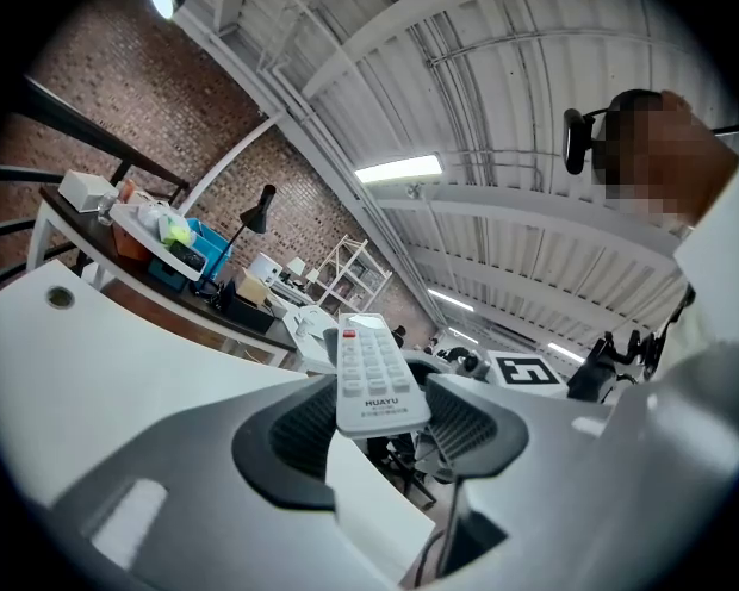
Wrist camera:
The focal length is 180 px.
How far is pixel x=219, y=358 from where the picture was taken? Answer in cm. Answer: Somewhere near 37.1 centimeters.
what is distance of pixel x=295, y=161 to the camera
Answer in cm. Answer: 209.1 centimeters from the camera.
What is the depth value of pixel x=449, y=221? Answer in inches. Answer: I'd say 97.2 inches.
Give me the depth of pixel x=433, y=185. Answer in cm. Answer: The depth is 202.8 centimeters.
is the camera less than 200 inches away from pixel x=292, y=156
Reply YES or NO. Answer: YES
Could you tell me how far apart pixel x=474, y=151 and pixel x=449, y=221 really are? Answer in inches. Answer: That's roughly 48.0 inches.
